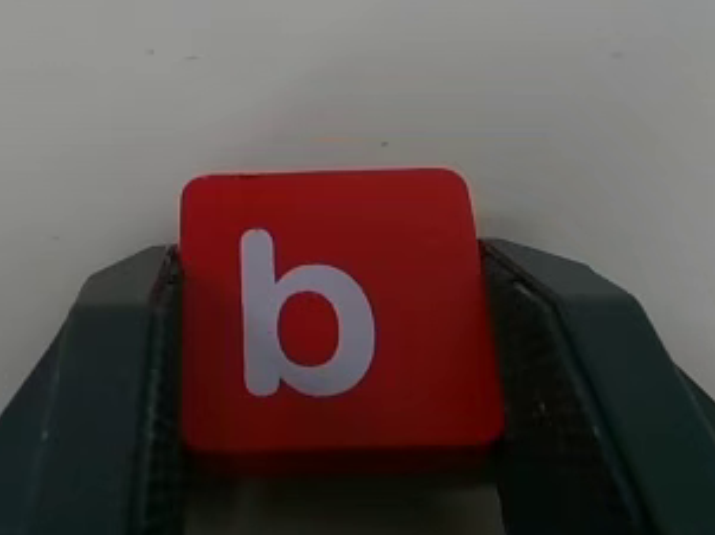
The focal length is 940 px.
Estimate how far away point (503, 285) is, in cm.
8.6
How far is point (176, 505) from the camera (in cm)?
7.9
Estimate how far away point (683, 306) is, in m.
0.099
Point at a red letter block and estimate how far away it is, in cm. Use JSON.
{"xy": [339, 356], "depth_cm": 8.7}
